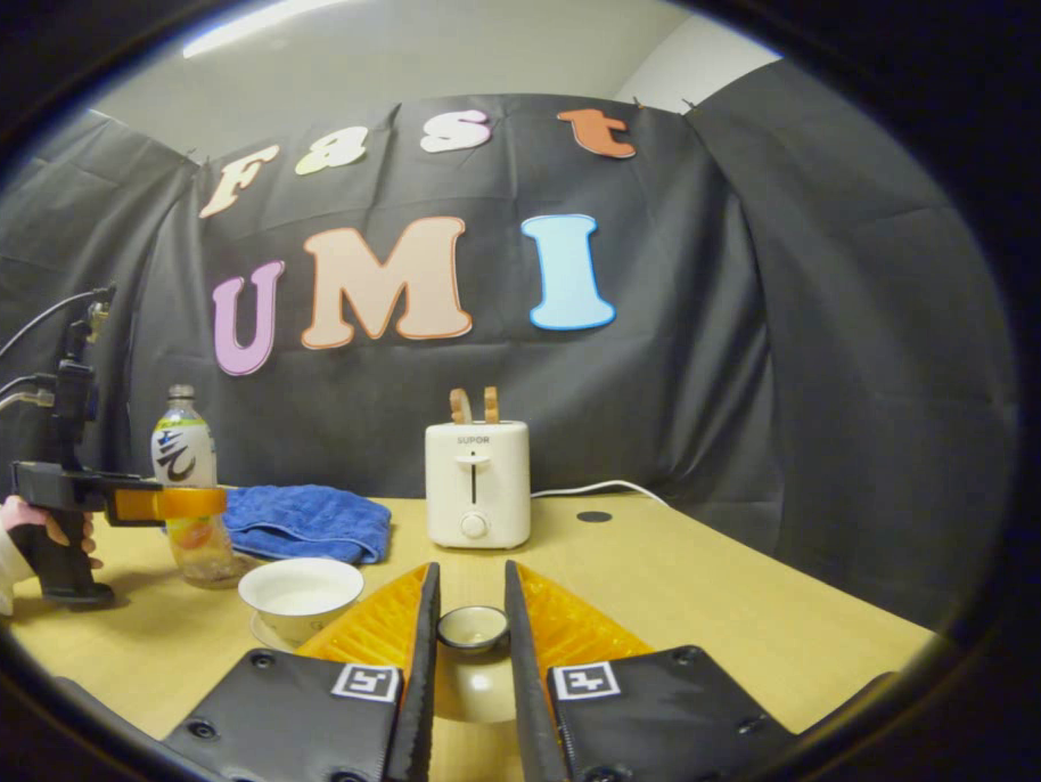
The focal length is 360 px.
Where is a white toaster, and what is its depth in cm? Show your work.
Pixel: (477, 454)
Opposite edges: (426, 486), (529, 484)
Size in pixels = √((529 - 426)² + (486 - 484)²) = 103 px
Real size ≈ 13.4 cm
Depth = focal length × real size / size in pixels = 360 × 13.4 / 103 = 46.8 cm
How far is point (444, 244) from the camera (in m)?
0.757
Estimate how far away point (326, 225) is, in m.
0.761
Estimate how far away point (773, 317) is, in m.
0.637
